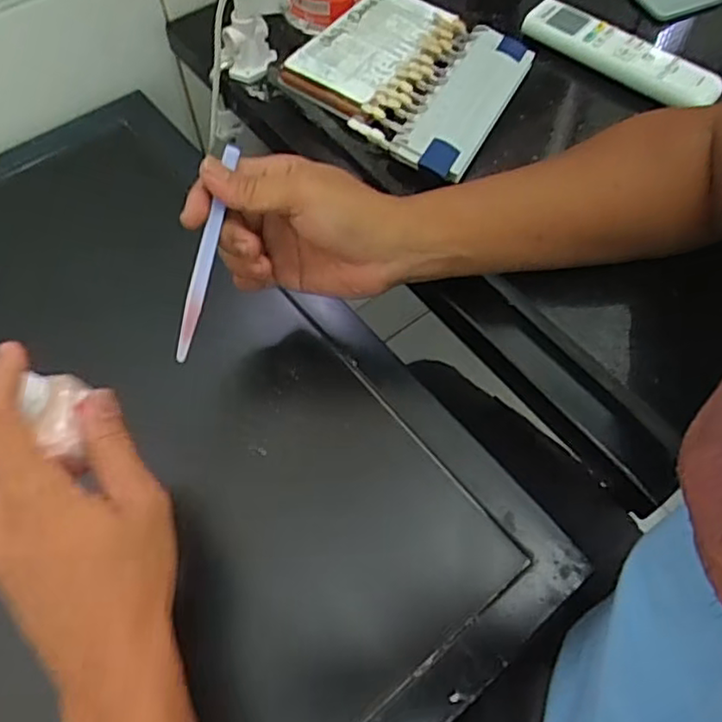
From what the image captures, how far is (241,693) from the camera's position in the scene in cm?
49.8

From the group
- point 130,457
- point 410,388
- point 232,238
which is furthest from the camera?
point 410,388

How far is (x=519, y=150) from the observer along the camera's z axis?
1.760ft

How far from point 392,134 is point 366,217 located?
13.6 cm

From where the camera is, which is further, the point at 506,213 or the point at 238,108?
the point at 238,108

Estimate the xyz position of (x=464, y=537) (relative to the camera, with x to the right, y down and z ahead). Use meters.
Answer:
(0.081, 0.138, 0.518)

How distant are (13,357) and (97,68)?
0.421 m

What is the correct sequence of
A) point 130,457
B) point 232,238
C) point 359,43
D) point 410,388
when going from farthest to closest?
point 359,43 → point 410,388 → point 232,238 → point 130,457

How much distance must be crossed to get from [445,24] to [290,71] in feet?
0.478

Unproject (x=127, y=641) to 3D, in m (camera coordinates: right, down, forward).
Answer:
(-0.107, 0.128, 0.313)

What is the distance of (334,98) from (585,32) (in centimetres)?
24.0

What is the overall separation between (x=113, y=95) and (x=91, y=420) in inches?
17.89

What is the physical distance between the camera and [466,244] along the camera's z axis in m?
0.426

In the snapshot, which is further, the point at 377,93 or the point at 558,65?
the point at 558,65

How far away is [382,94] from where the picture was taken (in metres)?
0.522

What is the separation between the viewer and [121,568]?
31.6cm

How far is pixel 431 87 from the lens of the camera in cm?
53.7

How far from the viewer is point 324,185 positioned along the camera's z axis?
405 mm

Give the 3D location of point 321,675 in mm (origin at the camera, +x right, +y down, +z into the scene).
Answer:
(-29, 237, 508)

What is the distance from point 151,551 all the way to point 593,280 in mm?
369

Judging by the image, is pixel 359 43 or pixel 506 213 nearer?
pixel 506 213

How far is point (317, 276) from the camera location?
0.453m

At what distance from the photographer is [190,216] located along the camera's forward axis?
401mm
